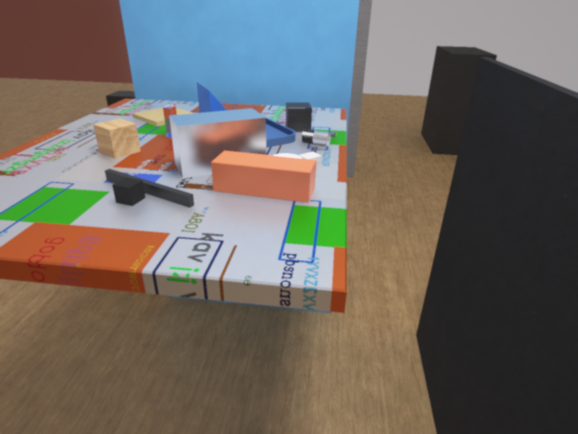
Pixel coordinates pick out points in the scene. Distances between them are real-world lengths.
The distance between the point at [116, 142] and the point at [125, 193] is 7.7in.
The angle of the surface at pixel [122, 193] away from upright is 0°.
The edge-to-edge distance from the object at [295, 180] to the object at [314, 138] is 7.4in.
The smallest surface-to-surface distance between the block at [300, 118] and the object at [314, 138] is 2.2in.
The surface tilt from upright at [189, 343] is 90°.
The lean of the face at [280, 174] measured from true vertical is 1°.
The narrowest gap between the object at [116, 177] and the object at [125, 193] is 0.4in.
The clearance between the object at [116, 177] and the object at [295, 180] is 1.9in.
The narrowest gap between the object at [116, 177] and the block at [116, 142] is 3.5in.
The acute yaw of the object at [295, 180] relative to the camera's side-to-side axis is 13°.
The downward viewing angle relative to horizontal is 29°.
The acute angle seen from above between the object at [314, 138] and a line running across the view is 23°.
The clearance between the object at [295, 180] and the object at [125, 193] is 3.6in.
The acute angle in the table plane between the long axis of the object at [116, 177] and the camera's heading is 60°.
